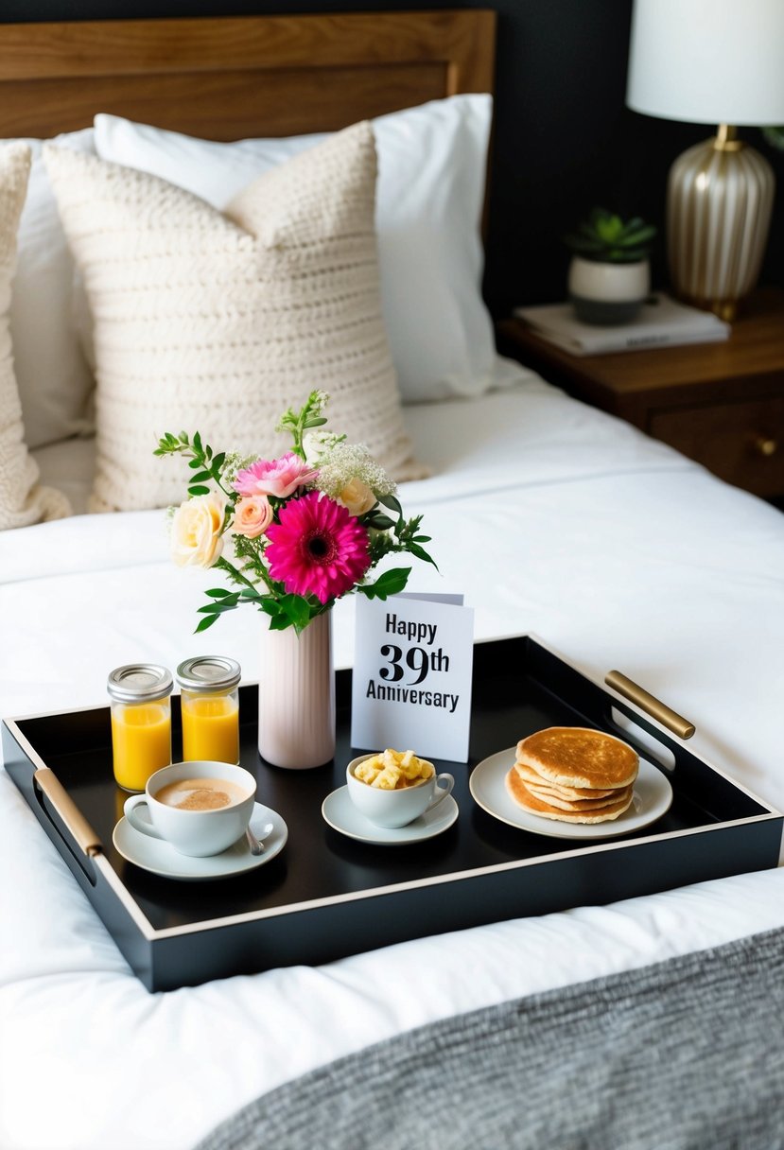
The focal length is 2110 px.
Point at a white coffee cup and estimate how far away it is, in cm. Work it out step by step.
Pixel: (195, 820)
Edge pixels: (126, 816), (254, 800)
Size in pixels = sqrt((254 - 126)^2 + (816 - 800)^2) = 129 px
Real size ≈ 11.4 cm
Depth = focal length * real size / size in pixels = 2110 * 11.4 / 129 = 186.5 cm
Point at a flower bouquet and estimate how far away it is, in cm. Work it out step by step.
Pixel: (291, 522)
Edge pixels: (176, 509), (429, 538)
Size in pixels = sqrt((429 - 176)^2 + (538 - 509)^2) = 255 px
Real size ≈ 23.4 cm
Depth = focal length * real size / size in pixels = 2110 * 23.4 / 255 = 193.6 cm
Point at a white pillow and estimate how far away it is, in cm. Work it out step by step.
Pixel: (405, 225)
Edge pixels: (97, 115), (491, 322)
Size in pixels = sqrt((491 - 97)^2 + (322 - 115)^2) = 445 px
Real size ≈ 66.0 cm
Depth = focal length * real size / size in pixels = 2110 * 66.0 / 445 = 312.9 cm
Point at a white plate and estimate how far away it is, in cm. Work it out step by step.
Pixel: (515, 815)
Edge pixels: (471, 792), (667, 809)
Size in pixels = sqrt((667 - 471)^2 + (809 - 792)^2) = 197 px
Real size ≈ 18.5 cm
Depth = focal length * real size / size in pixels = 2110 * 18.5 / 197 = 198.1 cm
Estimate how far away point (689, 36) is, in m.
3.300
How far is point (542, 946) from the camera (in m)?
1.785
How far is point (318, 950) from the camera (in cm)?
179.8
